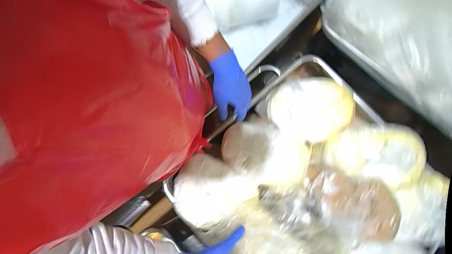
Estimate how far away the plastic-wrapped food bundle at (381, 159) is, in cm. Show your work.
Edges: (326, 142), (422, 172)
True size ≈ 27.4 cm
Apparent size = √((422 - 326)² + (172 - 142)²) = 101 px
Focal length ≈ 230 px
Depth = focal length × true size / apparent size = 230 × 27.4 / 101 = 62.4 cm
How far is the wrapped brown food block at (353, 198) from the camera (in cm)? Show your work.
Edges: (313, 164), (394, 237)
True size ≈ 28.9 cm
Apparent size = √((394 - 313)² + (237 - 164)²) = 109 px
Depth = focal length × true size / apparent size = 230 × 28.9 / 109 = 61.0 cm
